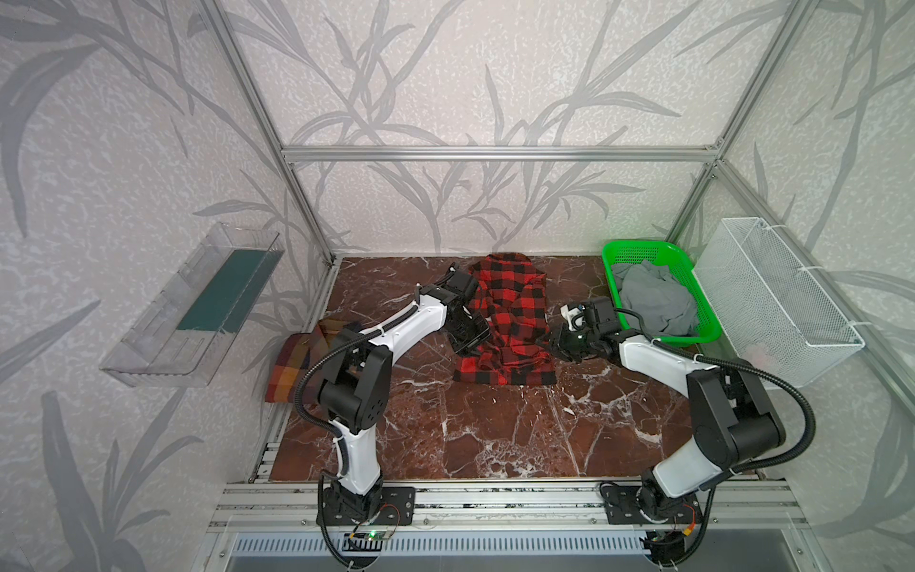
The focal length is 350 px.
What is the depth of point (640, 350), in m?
0.63
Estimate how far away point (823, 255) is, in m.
0.71
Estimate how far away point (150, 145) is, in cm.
60.9
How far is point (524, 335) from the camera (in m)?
1.00
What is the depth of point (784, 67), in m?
0.79
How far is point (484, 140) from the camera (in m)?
0.97
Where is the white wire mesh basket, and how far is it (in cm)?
(794, 336), 62.3 cm
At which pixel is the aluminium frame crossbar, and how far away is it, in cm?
(292, 156), 96.0 cm
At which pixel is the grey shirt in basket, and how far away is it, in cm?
(654, 298), 106.4 cm
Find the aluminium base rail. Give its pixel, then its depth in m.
(424, 507), 0.771 m
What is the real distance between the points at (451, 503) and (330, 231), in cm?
91.4
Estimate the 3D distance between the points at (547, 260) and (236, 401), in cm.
98.2
